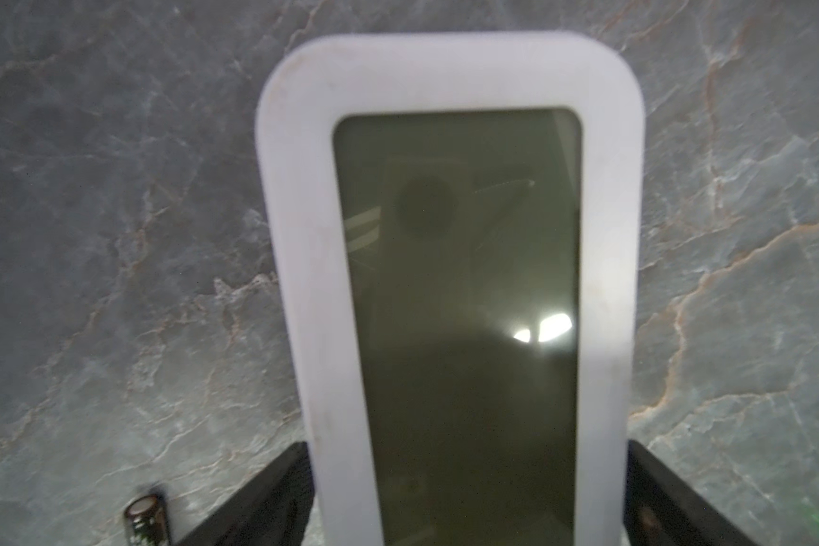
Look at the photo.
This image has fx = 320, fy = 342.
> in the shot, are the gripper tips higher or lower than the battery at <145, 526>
In the shot, the gripper tips appear higher than the battery at <145, 526>.
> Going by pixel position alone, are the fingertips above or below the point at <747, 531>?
The fingertips appear above the point at <747, 531> in the image.
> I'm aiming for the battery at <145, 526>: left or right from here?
To grasp the battery at <145, 526>, the jaws have to slide left.
